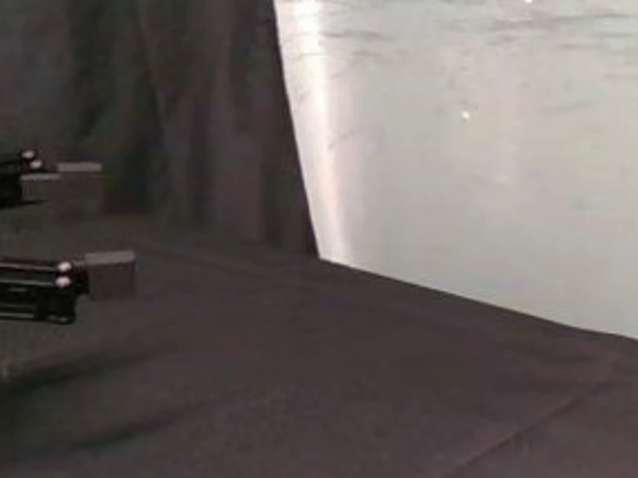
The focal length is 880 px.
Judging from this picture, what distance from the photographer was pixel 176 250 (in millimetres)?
757

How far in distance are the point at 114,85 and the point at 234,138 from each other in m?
0.146

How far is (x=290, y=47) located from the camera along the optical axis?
1.102m

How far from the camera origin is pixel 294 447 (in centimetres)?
39.6

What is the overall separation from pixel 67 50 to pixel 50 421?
1.758ft

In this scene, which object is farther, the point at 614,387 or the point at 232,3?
the point at 232,3

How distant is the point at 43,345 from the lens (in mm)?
562

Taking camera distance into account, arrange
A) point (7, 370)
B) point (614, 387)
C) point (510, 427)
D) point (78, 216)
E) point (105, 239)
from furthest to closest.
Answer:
point (78, 216)
point (105, 239)
point (7, 370)
point (614, 387)
point (510, 427)

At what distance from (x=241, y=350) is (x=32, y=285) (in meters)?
0.186

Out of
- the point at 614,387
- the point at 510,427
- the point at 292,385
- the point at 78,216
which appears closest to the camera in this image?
the point at 510,427

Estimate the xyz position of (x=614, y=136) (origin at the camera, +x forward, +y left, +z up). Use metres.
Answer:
(0.786, -0.270, 0.095)

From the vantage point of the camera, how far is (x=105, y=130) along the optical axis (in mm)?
940

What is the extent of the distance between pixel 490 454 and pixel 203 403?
156 millimetres

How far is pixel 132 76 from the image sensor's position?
0.955 m

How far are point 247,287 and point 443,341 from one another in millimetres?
179

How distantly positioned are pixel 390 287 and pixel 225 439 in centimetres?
22.1

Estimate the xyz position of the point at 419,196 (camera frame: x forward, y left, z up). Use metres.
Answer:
(1.007, -0.115, 0.048)

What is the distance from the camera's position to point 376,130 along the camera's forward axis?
1.034 metres

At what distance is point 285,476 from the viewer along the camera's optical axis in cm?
37.2

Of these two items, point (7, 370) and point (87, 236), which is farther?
point (87, 236)

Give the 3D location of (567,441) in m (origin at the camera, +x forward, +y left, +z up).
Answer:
(0.374, -0.110, -0.090)

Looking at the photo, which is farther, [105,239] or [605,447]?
[105,239]

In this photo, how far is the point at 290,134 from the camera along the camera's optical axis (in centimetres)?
102.3
